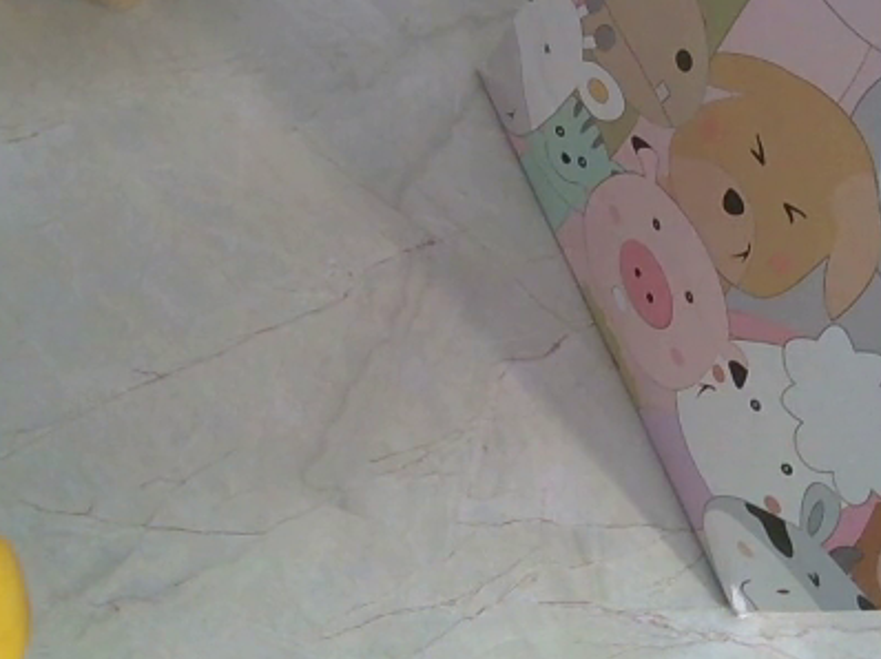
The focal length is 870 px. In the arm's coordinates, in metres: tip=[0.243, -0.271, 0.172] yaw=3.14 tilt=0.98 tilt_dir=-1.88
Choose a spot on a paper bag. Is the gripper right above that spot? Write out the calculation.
Paper bag: pixel (864, 213)
Where the gripper would land: (209, 649)
Gap right in the picture ≈ 0.116 m
Gap up in the picture ≈ 0.087 m
Picture right, in the arm's axes = (cos(yaw), sin(yaw)) = (cos(3.14), sin(3.14)) = (-1.000, 0.002)
Picture up, in the arm's axes = (-sin(yaw), cos(yaw)) = (-0.002, -1.000)
Move = gap right × picture right + gap up × picture up = 0.116 × (-1.000, 0.002) + 0.087 × (-0.002, -1.000) = (-0.116, -0.087) m
Goal = tip + move = (0.243, -0.271) + (-0.116, -0.087) = (0.127, -0.358) m
Length of the move = √((-0.116)² + (-0.087)²) = 0.145 m
Lined up (within 0.02 m)? 0.145 ≥ 0.02, so no
